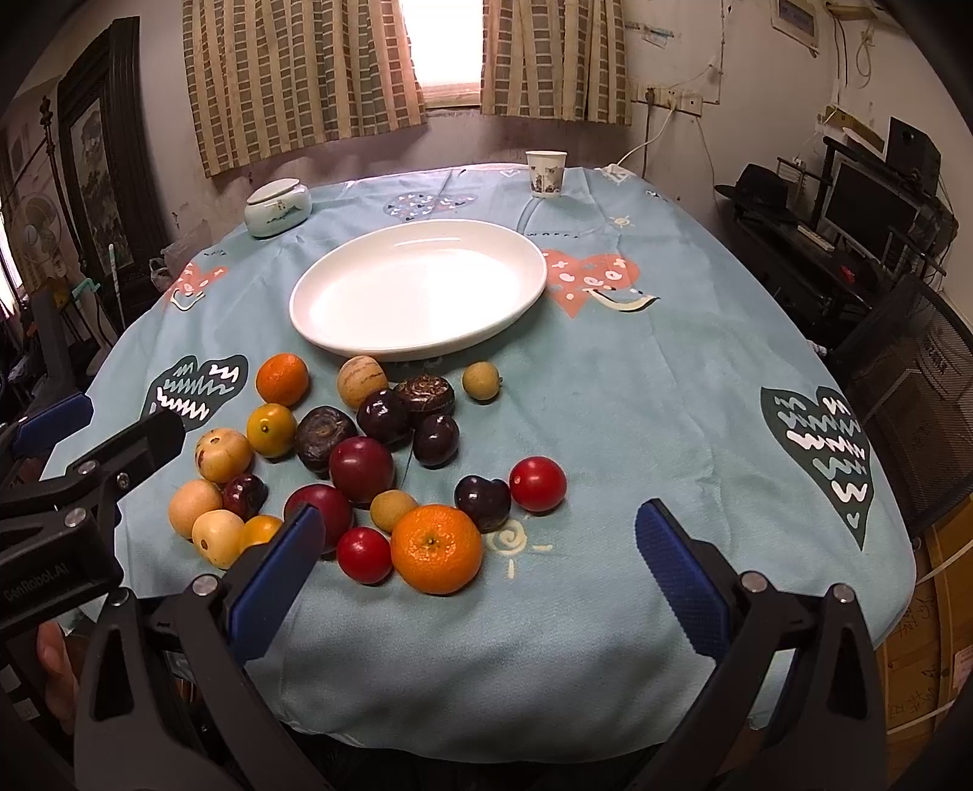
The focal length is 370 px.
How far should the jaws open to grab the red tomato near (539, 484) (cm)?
about 3 cm
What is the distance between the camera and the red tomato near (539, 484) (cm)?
about 20 cm
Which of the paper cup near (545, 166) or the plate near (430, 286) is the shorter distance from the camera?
the plate
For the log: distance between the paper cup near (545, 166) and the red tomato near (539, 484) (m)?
about 0.56 m
